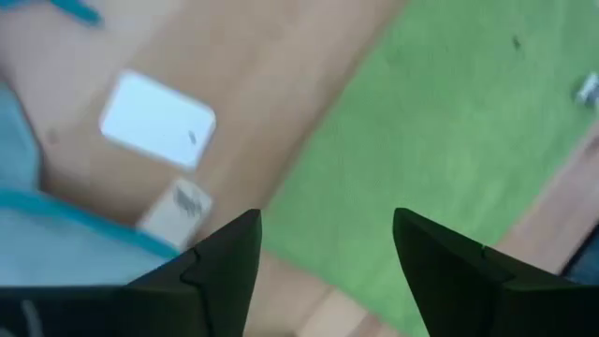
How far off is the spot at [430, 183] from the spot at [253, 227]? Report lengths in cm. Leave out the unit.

18.2

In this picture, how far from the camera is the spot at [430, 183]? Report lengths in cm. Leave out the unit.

23.3

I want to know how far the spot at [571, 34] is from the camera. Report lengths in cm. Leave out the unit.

25.1

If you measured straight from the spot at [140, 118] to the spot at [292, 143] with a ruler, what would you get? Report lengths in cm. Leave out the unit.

8.4

